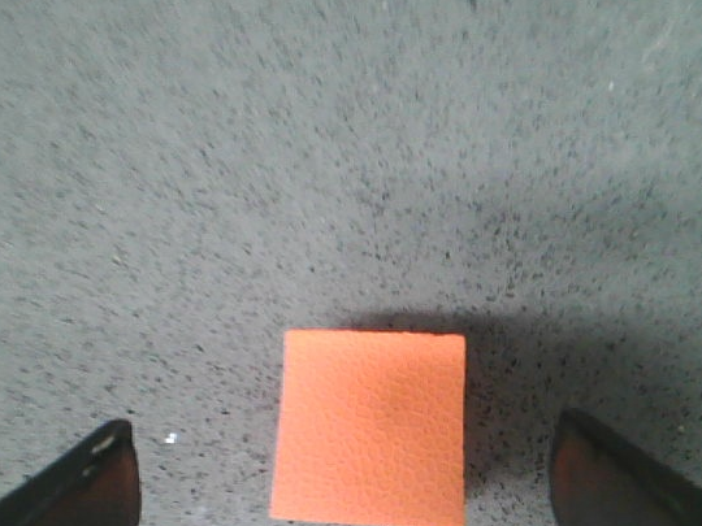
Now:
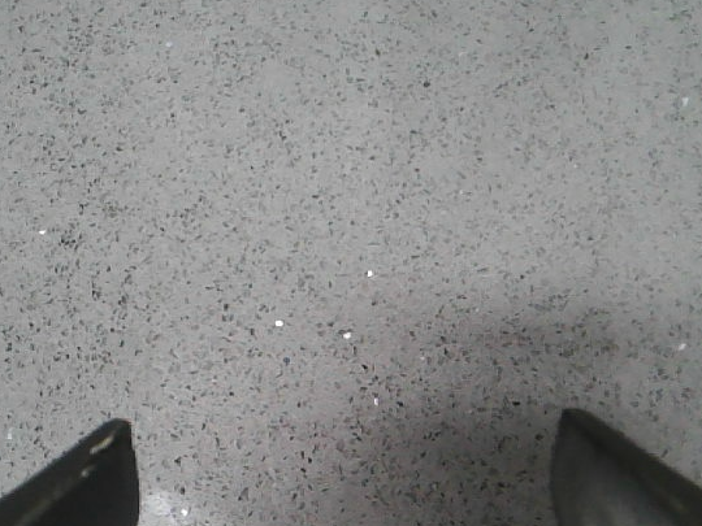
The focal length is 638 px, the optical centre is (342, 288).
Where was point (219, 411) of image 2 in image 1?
out of view
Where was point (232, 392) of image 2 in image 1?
out of view
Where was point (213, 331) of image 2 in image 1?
out of view
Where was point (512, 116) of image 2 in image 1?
out of view
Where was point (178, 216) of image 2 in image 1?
out of view
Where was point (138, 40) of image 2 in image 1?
out of view
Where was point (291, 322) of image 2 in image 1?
out of view
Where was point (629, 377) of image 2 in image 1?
out of view
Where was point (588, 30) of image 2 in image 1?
out of view
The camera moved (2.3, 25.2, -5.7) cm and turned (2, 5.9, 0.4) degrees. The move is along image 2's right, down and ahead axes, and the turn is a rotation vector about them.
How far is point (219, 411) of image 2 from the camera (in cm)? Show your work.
In image 1: out of view, so can't triangulate
Depth ~ 25.0 cm
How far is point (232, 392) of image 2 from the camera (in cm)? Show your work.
In image 1: out of view, so can't triangulate
Depth ~ 25.2 cm
